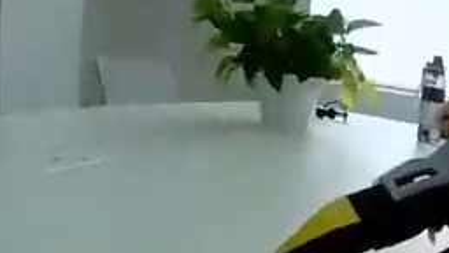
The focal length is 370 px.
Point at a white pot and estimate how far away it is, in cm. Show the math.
Position in the image: (290, 106)
Edges: (260, 101), (314, 108)
Apparent size = sqrt((314 - 260)**2 + (108 - 101)**2) = 54 px
Physical size ~ 12.4 cm
Depth = focal length * physical size / apparent size = 370 * 12.4 / 54 = 85.0 cm
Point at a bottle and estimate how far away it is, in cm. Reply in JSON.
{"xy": [434, 83], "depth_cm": 81.6}
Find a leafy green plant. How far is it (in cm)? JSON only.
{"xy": [297, 44], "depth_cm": 71.8}
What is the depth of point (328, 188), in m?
0.40
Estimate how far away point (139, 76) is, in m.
1.45
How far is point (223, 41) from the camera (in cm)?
76.0
